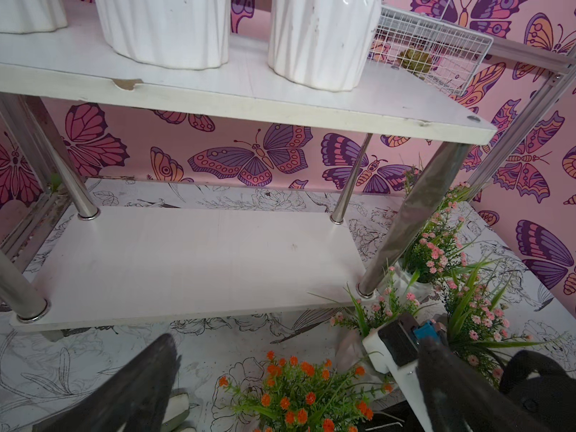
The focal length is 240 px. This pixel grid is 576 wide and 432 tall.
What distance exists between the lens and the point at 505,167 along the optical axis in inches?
27.88

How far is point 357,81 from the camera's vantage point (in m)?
0.220

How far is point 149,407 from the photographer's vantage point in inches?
3.12

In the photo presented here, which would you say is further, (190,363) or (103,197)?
(103,197)

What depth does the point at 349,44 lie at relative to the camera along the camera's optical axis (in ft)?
0.618

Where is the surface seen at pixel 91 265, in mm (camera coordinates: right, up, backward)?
(-285, -67, -366)

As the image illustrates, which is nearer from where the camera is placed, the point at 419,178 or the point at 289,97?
the point at 289,97

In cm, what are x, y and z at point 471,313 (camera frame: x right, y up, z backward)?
(25.2, -12.5, -32.5)

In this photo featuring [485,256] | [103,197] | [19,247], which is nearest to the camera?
[19,247]

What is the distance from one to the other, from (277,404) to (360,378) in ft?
0.264

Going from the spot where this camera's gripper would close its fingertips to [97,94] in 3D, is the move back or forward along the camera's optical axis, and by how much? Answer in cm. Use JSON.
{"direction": "forward", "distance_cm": 5.6}

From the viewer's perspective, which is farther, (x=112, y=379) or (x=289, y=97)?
(x=289, y=97)

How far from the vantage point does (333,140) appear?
642 mm

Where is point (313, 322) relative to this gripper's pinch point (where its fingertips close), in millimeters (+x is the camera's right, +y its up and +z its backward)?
(41, -127, -333)

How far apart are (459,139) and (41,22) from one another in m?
0.345

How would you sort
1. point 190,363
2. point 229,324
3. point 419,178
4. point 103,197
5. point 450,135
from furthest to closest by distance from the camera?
point 103,197 → point 229,324 → point 190,363 → point 419,178 → point 450,135

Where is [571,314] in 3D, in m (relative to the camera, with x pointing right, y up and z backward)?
(0.691, -0.225, -0.565)

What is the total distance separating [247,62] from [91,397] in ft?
0.775

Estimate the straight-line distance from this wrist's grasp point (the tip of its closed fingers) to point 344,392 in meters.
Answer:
0.165

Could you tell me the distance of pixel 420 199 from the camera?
29.0 cm

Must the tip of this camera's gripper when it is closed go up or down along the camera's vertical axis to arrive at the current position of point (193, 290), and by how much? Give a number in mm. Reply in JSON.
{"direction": "down", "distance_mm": 54}

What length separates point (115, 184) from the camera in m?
0.580

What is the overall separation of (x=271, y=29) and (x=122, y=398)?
0.241m

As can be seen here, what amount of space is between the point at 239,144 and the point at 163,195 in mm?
214

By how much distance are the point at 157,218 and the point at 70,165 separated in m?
0.139

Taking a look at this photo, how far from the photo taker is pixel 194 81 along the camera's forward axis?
169 millimetres

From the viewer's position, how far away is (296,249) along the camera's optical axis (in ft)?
1.497
